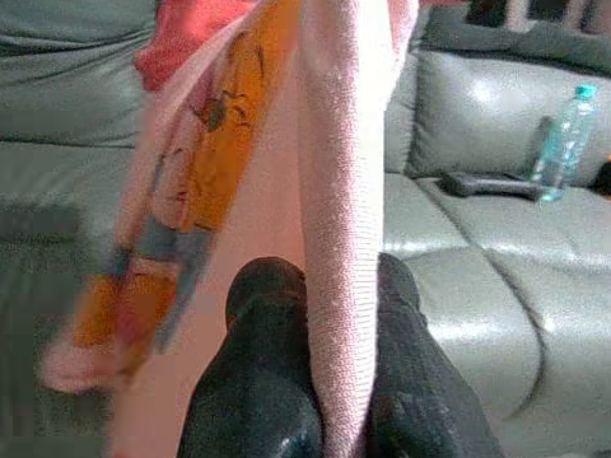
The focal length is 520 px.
Distance between the spot at pixel (19, 274) and the pink cloth seen at (343, 204) please
Reply in plain English. Answer: Somewhere around 60.2cm.
Determine whether the spot at pixel (484, 238) or the spot at pixel (513, 336) is closer to the camera. Reply in plain English. Answer: Looks like the spot at pixel (513, 336).
Does the spot at pixel (489, 234) appear closer to the camera than the pink cloth seen at (343, 204) in this picture? Answer: No
Does the gap between the lens and the spot at pixel (19, 274) exceed 100cm? Answer: No
Tell me whether the spot at pixel (541, 361) is closer to the camera than the spot at pixel (382, 354). Answer: No
Taking depth into account, what's the distance between the spot at pixel (322, 364) and the spot at pixel (382, 354)? Reply in plain English. Answer: I get 0.8cm.
How far is the spot at pixel (322, 364) from me, looking through this camera? Reply in plain English. Answer: About 6.0cm from the camera.
